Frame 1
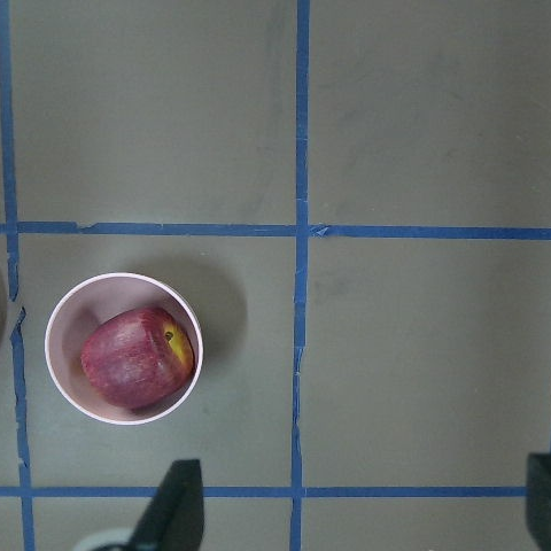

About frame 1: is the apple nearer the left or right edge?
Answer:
left
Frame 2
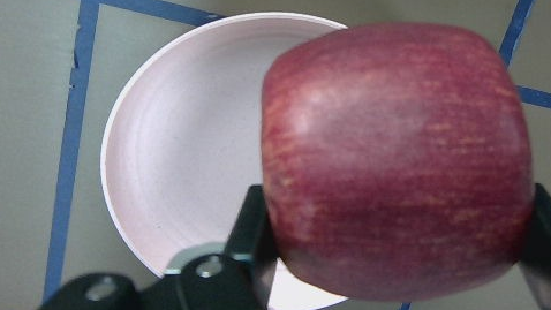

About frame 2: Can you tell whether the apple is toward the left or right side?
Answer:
right
